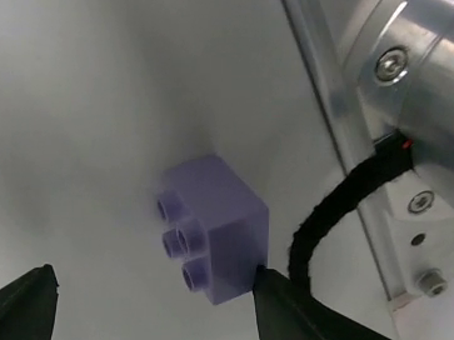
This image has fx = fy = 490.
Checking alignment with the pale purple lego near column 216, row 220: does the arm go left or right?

right

